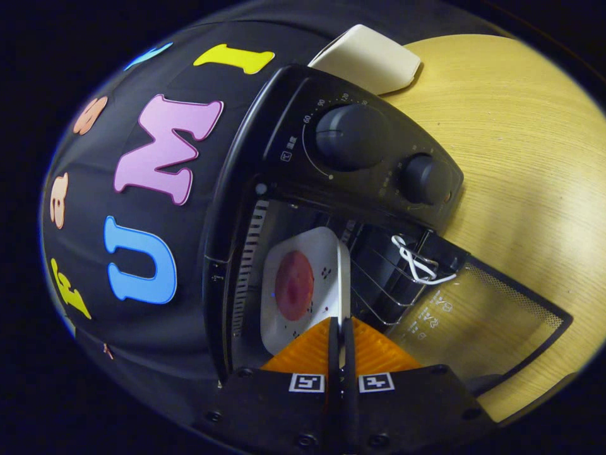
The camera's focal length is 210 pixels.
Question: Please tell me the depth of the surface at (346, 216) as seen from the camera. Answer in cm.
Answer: Depth: 11.9 centimeters.

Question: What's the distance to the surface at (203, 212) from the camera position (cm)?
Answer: The depth is 58.4 centimeters.

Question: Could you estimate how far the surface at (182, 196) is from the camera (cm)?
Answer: The depth is 55.0 centimeters.

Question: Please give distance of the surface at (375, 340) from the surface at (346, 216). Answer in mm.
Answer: Roughly 86 millimeters in a straight line.

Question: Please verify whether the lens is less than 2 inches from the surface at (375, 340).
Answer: no

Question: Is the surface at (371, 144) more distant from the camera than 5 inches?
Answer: no

